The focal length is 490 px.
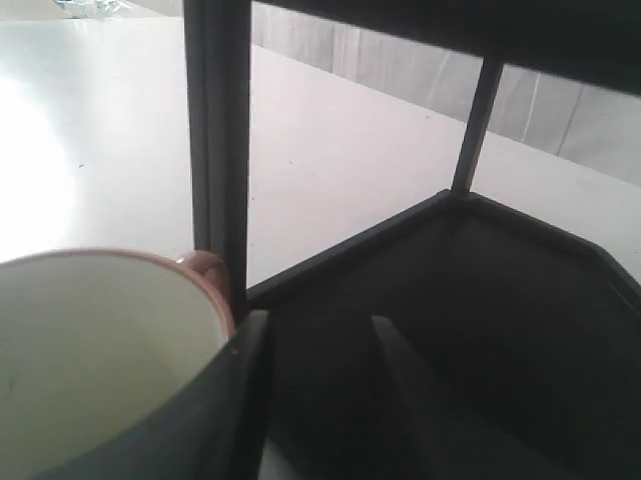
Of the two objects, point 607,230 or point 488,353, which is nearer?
point 488,353

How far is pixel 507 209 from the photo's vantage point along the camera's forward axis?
372mm

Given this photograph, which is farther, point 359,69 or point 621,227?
point 359,69

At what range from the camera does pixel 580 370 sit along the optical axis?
0.247 m

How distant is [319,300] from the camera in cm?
27.9

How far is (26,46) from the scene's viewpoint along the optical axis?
775mm

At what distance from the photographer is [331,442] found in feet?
0.660

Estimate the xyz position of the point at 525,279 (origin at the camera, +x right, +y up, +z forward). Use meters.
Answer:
(0.130, -0.038, 0.312)

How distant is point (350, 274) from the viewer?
30.4cm

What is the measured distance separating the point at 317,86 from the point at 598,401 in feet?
1.864

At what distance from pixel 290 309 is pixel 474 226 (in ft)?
0.554

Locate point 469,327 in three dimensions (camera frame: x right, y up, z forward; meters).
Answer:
(0.082, -0.059, 0.269)

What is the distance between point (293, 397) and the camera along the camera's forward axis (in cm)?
22.0

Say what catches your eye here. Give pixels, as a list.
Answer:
- mug (90, 351)

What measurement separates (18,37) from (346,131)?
2.065 feet

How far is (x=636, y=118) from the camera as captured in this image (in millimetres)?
553

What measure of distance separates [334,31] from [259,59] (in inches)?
5.97

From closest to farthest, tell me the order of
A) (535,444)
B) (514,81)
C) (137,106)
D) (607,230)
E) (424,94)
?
(535,444), (607,230), (137,106), (514,81), (424,94)
